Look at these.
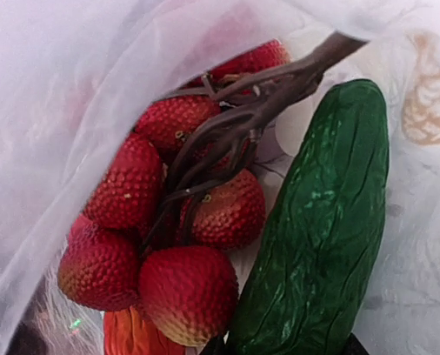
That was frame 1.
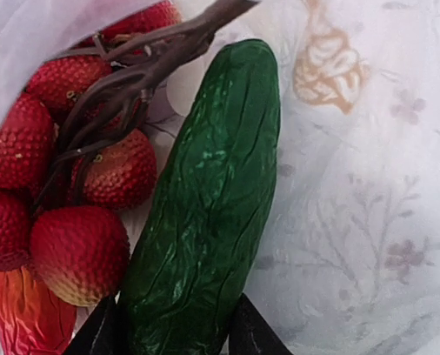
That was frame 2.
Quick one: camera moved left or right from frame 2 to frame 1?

left

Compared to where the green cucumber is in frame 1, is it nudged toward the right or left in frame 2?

left

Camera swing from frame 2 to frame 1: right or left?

left

